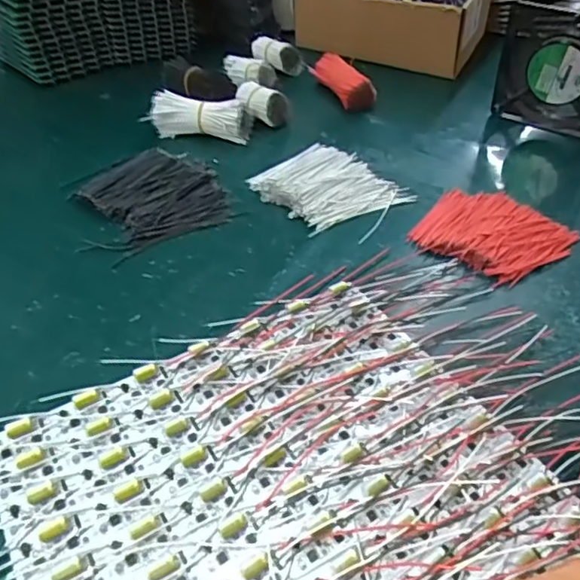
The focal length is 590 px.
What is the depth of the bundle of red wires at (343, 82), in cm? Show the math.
Edges: (320, 57), (371, 108)
Physical size: about 7.8 cm
Apparent size = sqrt((371 - 320)^2 + (108 - 57)^2) = 72 px
Depth = focal length * physical size / apparent size = 590 * 7.8 / 72 = 63.9 cm
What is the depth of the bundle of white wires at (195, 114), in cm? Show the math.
Edges: (149, 111), (252, 125)
Physical size: about 10.0 cm
Apparent size = sqrt((252 - 149)^2 + (125 - 111)^2) = 104 px
Depth = focal length * physical size / apparent size = 590 * 10.0 / 104 = 56.7 cm
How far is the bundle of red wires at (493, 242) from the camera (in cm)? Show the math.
Edges: (438, 200), (567, 256)
Physical size: about 11.2 cm
Apparent size = sqrt((567 - 438)^2 + (256 - 200)^2) = 141 px
Depth = focal length * physical size / apparent size = 590 * 11.2 / 141 = 46.9 cm
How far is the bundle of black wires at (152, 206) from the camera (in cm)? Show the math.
Edges: (82, 249), (226, 192)
Physical size: about 12.7 cm
Apparent size = sqrt((226 - 82)^2 + (249 - 192)^2) = 155 px
Depth = focal length * physical size / apparent size = 590 * 12.7 / 155 = 48.3 cm
